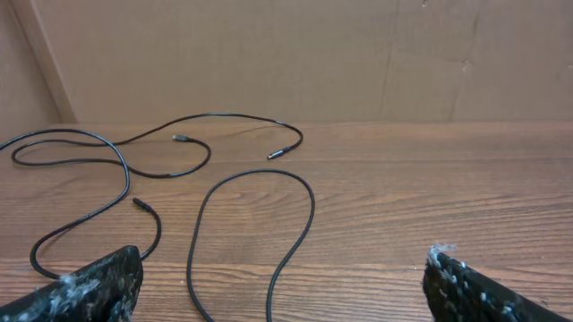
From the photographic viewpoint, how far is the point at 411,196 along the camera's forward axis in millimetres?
390

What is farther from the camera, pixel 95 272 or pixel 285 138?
pixel 285 138

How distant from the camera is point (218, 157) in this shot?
49.3cm

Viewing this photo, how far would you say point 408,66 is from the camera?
0.557 meters

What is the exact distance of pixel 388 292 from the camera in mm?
268

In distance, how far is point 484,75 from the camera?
0.560 meters

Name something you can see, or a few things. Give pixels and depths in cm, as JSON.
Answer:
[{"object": "brown cardboard wall", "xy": [286, 54], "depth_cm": 55.3}]

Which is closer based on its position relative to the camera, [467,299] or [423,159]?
[467,299]

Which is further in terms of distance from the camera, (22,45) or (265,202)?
(22,45)

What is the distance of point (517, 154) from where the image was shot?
1.573 feet

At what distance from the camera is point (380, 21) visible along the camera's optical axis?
0.520 m

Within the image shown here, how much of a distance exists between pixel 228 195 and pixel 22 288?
228 mm

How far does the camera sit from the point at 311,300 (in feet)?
0.864

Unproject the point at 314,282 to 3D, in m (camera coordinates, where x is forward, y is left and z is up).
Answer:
(0.280, -0.026, -0.116)

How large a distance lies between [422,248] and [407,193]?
9.9 centimetres

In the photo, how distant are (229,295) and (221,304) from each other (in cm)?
1.1

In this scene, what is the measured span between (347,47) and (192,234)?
1.398 ft

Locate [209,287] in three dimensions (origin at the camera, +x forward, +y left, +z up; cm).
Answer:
(27.8, 7.5, -12.1)
